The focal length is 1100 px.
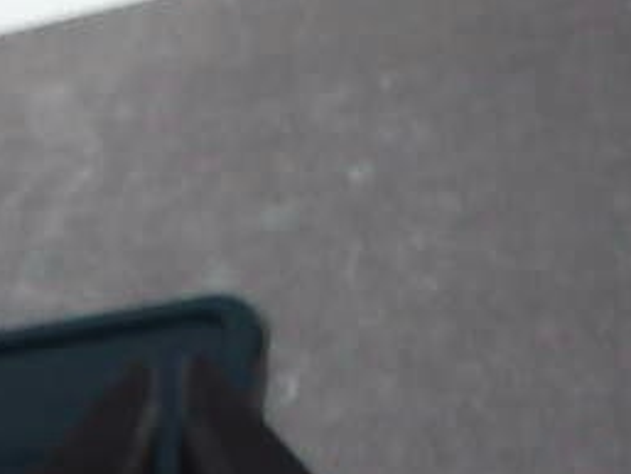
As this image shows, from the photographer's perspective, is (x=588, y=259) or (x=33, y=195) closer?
(x=588, y=259)

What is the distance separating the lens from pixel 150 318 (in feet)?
1.51

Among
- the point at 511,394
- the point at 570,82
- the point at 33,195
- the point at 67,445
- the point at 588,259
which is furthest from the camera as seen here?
the point at 33,195

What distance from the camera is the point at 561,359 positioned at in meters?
0.40

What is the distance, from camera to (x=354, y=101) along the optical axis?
0.57m

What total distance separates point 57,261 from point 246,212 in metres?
0.09

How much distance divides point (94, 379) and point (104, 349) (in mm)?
17

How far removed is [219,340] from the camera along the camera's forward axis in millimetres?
446

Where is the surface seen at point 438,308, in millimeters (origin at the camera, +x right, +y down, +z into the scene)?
(46, 27, 436)

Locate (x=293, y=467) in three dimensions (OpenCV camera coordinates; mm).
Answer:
(-2, 20, 98)

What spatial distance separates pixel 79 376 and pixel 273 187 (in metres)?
0.14

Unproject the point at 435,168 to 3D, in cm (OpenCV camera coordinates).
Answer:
(5.4, -3.1, 51.0)

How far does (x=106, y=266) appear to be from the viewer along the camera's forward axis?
0.51 meters

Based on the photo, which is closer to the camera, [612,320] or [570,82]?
[612,320]

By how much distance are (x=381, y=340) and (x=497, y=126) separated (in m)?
0.14

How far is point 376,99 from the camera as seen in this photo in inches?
22.38

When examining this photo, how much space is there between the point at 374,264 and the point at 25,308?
16.0 centimetres

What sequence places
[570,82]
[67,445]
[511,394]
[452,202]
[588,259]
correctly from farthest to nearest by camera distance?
[570,82] → [452,202] → [588,259] → [511,394] → [67,445]

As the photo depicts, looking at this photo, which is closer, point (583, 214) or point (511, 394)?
point (511, 394)

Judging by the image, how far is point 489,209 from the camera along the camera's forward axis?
476 millimetres

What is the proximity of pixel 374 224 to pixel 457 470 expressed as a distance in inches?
5.44

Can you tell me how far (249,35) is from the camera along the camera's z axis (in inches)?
26.11

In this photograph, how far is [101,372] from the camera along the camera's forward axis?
44.7cm
